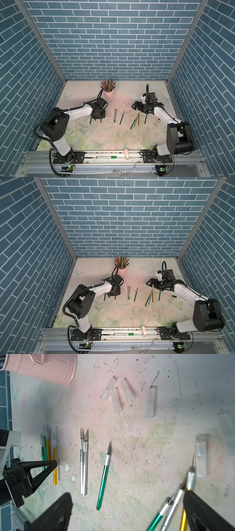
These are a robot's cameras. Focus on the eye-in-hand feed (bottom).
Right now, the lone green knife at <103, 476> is 14.9 cm from the gripper tips.
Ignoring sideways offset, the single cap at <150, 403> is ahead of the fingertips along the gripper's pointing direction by 11.1 cm.
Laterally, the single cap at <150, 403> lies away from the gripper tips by 3.6 cm to the right.
